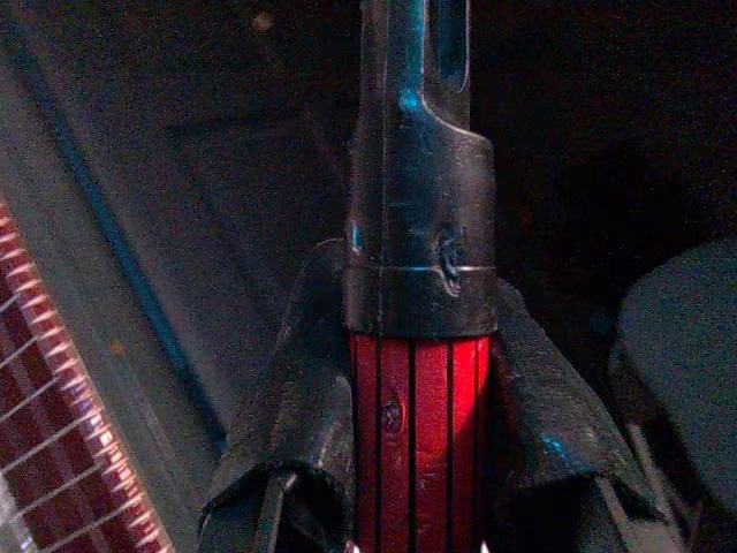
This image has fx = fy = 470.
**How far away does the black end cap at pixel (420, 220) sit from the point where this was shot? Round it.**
~6 centimetres

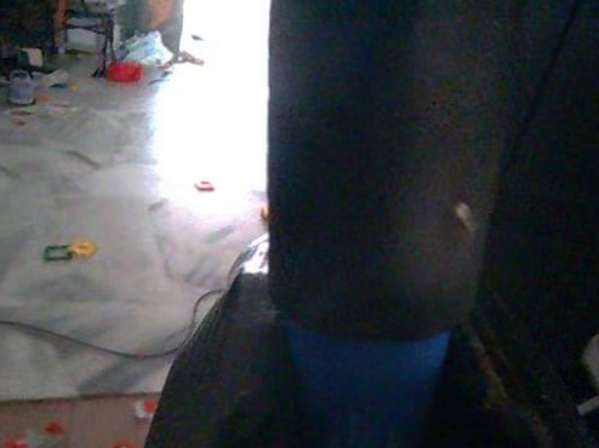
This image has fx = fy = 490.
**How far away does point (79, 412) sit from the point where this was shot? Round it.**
~101 centimetres

